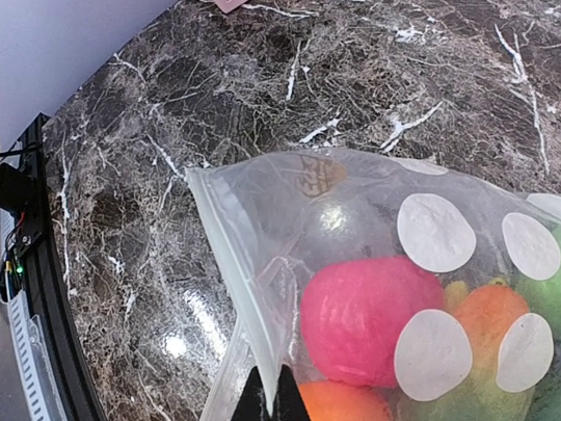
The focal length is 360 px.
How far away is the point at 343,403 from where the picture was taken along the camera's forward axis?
156 mm

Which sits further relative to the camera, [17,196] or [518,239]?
[17,196]

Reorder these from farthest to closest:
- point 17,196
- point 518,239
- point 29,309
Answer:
point 17,196 > point 29,309 > point 518,239

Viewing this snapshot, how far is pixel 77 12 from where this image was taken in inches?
18.63

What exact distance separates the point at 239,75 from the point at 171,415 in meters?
0.344

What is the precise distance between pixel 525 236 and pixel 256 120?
25.5 cm

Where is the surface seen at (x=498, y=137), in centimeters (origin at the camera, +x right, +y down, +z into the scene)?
(17.3, -5.6, 24.2)

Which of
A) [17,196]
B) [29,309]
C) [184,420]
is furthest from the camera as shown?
[17,196]

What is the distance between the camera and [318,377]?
16.7 centimetres

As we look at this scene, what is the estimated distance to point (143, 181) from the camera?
0.362 m

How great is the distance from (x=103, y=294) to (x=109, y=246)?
52mm

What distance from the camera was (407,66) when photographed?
29.9cm

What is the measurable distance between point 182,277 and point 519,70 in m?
0.355

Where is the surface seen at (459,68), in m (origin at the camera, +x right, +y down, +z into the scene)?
(0.163, -0.127, 0.277)

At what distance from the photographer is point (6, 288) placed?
395 millimetres

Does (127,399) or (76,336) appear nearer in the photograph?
(127,399)

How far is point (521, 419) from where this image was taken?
5.69 inches

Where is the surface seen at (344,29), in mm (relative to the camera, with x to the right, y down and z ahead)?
(70, -194, 346)

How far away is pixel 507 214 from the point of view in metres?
0.201

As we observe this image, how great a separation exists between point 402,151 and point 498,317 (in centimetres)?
15.1

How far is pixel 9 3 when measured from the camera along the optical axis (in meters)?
0.392

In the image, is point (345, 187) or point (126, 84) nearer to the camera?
point (345, 187)

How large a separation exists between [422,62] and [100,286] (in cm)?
38.5
